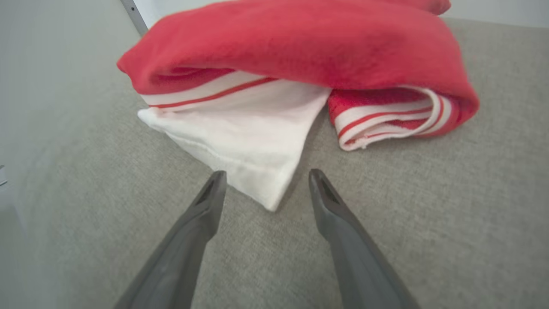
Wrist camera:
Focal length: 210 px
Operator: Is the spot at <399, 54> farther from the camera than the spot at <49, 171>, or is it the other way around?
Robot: spot at <49, 171>
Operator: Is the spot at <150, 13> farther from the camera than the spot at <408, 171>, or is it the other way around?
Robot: spot at <150, 13>
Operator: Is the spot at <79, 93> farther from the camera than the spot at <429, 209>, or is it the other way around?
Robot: spot at <79, 93>
